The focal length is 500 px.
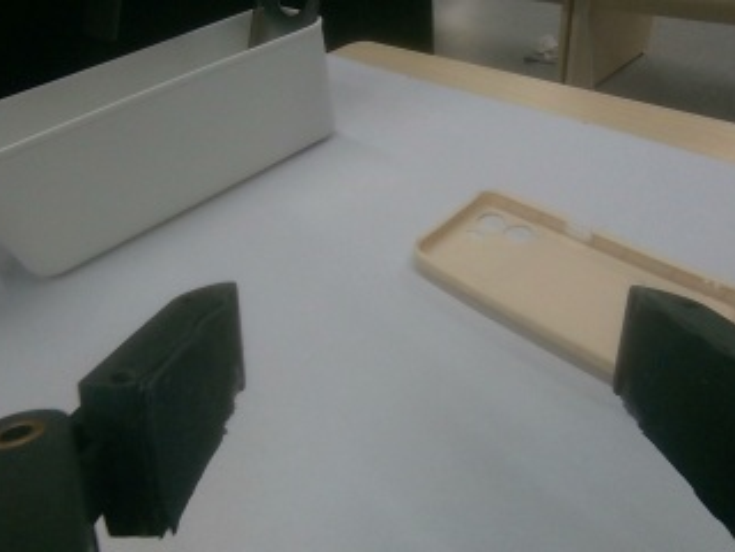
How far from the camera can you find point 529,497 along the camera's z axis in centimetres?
19.7

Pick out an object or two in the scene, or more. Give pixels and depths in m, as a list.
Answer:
- beige case (573, 270): 0.281 m

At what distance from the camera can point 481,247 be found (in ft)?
1.01

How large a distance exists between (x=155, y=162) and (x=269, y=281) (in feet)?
0.41

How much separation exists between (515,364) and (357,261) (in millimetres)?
121

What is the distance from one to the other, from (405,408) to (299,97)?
0.27 meters

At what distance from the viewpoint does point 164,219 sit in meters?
0.38

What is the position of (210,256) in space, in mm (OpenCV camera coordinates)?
(-107, -13, 344)

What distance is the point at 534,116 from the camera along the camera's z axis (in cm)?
41.8

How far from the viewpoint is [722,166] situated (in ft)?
1.08

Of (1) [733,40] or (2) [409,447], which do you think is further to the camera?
(1) [733,40]

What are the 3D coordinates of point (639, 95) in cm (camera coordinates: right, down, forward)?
(99.8, -66.1, 178.7)

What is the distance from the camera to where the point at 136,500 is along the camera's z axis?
0.219 ft

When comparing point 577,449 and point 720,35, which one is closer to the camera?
point 577,449

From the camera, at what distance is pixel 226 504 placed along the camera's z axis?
0.22 metres

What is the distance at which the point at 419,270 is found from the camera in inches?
11.92

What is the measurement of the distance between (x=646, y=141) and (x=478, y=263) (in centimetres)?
18.3

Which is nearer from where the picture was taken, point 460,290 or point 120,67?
point 460,290
